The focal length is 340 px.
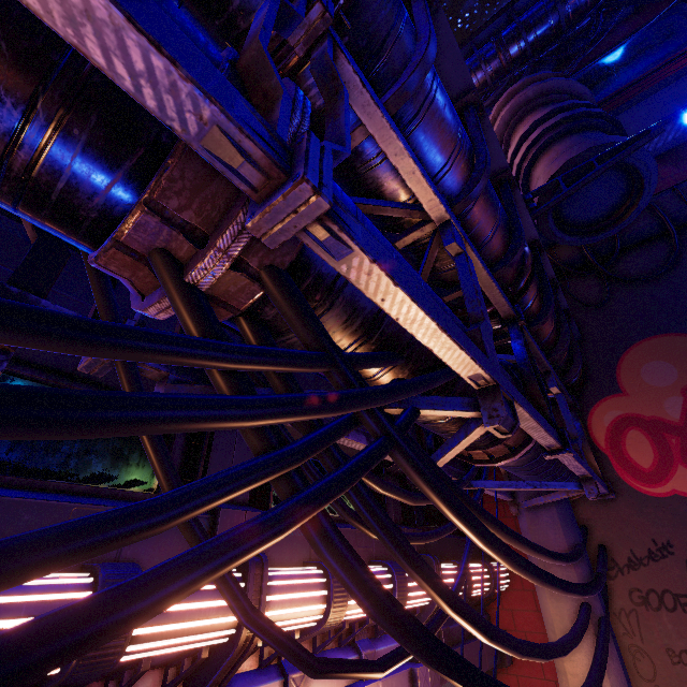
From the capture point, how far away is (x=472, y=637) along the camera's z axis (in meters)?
9.46

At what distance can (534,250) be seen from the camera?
23.5 ft

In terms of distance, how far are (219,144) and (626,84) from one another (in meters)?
37.0

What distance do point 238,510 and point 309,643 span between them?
2.91 meters

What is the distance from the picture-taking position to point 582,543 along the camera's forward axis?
7539 millimetres

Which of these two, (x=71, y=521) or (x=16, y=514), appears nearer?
(x=71, y=521)

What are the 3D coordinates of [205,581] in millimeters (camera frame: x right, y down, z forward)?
(-455, 784, 1133)

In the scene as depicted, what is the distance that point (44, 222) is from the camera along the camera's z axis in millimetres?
1701

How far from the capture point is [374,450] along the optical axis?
2.15 meters

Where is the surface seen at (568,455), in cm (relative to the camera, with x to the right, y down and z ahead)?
(304, 151, 464)

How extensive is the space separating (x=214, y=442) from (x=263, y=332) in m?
4.09

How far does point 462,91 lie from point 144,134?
5.02m

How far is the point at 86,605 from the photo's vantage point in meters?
0.90

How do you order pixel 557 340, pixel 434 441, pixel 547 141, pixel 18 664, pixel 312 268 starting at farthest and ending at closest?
pixel 547 141 > pixel 557 340 > pixel 434 441 > pixel 312 268 > pixel 18 664

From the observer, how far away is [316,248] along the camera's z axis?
1639 mm

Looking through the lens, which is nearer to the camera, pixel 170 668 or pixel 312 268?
pixel 312 268

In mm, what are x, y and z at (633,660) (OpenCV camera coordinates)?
(6165, 6735, 7293)

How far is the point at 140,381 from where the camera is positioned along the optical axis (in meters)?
2.38

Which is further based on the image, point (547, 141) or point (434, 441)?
point (547, 141)

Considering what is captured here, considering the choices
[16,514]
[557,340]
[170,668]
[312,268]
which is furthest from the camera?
[557,340]

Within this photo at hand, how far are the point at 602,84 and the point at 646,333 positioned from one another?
29056 millimetres

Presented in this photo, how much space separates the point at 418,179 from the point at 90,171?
10.0 ft

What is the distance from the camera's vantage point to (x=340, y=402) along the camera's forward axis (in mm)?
1742
